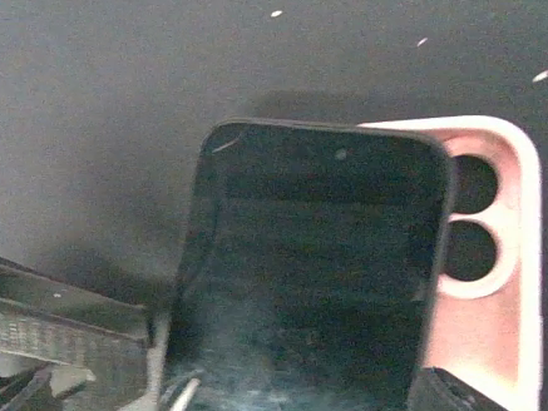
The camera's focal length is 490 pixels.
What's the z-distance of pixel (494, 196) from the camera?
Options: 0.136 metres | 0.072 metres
0.136 metres
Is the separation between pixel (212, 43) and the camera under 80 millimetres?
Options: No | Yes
No
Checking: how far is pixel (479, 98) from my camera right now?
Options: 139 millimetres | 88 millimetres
139 millimetres
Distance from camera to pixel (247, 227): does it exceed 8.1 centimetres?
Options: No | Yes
Yes
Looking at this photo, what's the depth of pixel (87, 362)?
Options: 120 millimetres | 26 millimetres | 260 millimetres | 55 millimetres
120 millimetres
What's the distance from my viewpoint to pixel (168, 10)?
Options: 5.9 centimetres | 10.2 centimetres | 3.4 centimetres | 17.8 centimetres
17.8 centimetres
